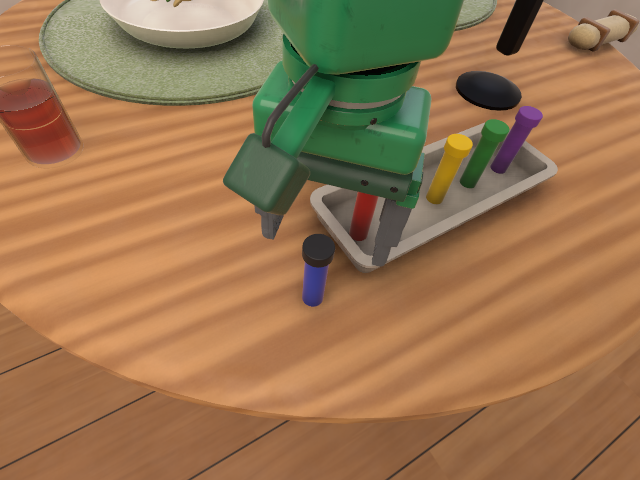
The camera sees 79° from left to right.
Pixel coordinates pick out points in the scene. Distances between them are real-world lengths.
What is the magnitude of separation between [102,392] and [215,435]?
32.7 cm

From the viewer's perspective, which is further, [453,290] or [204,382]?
[453,290]

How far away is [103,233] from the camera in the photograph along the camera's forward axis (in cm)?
42.7

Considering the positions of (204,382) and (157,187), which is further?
(157,187)

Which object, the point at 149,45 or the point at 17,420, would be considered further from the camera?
the point at 17,420

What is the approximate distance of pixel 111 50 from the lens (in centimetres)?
64.0

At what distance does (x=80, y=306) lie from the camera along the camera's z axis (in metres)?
0.37

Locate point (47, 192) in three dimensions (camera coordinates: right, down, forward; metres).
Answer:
(-0.323, -0.056, 0.456)

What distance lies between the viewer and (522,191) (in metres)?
0.47

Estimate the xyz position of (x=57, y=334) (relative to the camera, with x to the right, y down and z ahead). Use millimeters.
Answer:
(-248, 89, 364)

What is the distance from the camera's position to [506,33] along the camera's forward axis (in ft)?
1.90

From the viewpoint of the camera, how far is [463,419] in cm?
104.6

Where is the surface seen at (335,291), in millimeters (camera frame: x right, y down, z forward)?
(16, 54, 404)

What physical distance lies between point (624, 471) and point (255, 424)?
0.96 m

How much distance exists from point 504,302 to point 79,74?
677mm

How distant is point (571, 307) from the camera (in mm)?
414

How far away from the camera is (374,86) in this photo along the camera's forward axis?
0.17 metres

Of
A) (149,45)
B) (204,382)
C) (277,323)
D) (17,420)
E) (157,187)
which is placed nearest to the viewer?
(204,382)

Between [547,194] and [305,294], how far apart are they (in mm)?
367

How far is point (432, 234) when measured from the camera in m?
0.42

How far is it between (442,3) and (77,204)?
44.7 centimetres

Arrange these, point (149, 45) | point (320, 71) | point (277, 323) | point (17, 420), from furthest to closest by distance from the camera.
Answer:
1. point (17, 420)
2. point (149, 45)
3. point (277, 323)
4. point (320, 71)

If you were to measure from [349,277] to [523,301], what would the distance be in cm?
18.9
